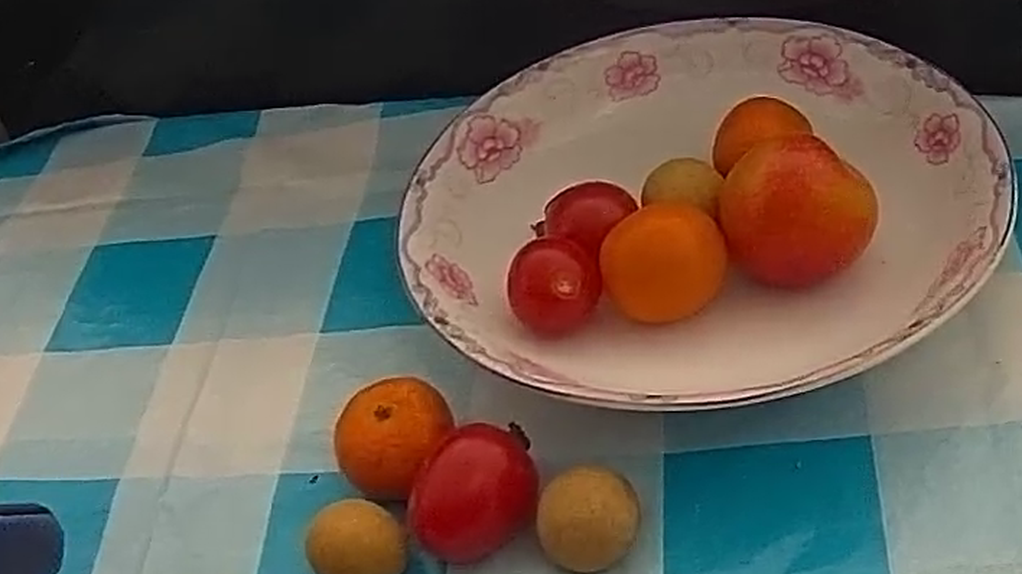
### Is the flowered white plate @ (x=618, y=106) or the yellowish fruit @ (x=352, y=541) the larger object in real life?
flowered white plate

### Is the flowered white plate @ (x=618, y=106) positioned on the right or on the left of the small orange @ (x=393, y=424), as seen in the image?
right

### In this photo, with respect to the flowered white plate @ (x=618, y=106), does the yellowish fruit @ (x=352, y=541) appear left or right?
left

